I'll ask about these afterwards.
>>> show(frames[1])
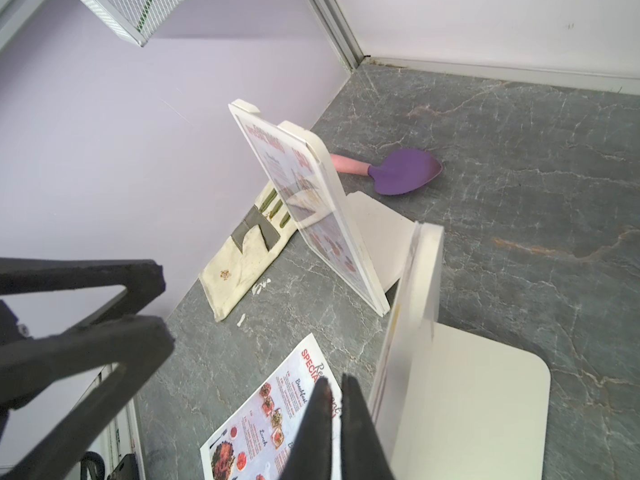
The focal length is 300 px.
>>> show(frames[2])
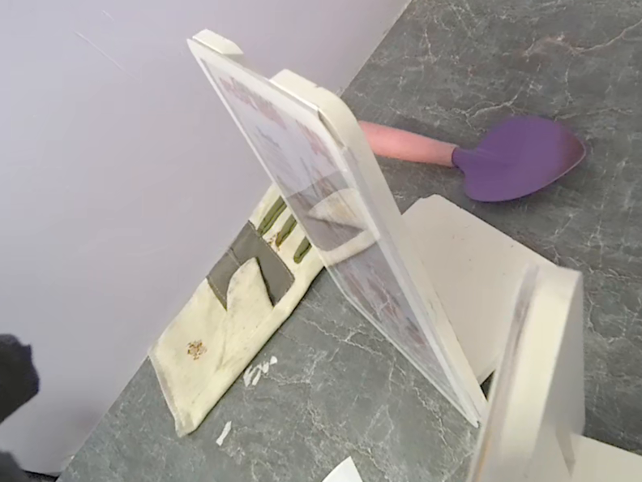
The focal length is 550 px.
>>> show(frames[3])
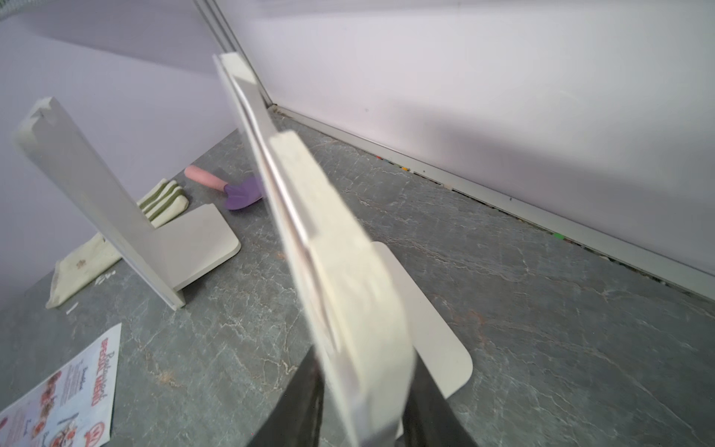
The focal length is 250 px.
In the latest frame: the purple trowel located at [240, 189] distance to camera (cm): 43.9
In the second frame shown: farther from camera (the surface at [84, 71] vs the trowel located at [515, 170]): surface at [84, 71]
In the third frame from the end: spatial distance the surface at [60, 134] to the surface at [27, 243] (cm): 16.0
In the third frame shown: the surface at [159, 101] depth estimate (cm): 53.4
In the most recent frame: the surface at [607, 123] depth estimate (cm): 17.9
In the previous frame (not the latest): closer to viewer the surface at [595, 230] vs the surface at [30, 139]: surface at [595, 230]
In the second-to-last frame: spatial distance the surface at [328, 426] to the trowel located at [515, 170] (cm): 21.9
